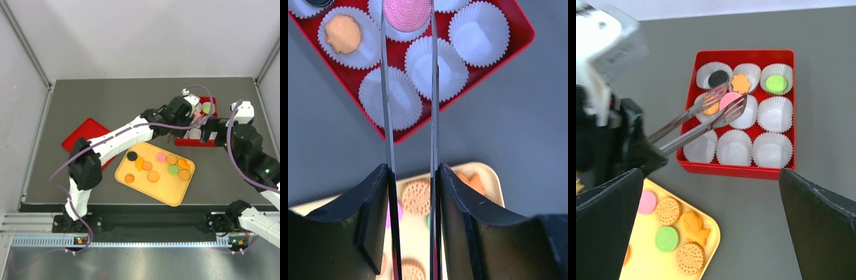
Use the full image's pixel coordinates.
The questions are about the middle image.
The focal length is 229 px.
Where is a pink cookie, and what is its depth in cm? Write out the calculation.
Position in the image: (407, 13)
Edge pixels: (385, 16), (430, 16)
Span in the image = 430 − 385 = 45 px
Actual span ≈ 5.5 cm
Depth = focal length × actual span ÷ span in the image = 229 × 5.5 ÷ 45 = 28.0 cm
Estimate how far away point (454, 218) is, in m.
0.090
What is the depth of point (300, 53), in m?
0.288
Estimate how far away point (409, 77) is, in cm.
27.5
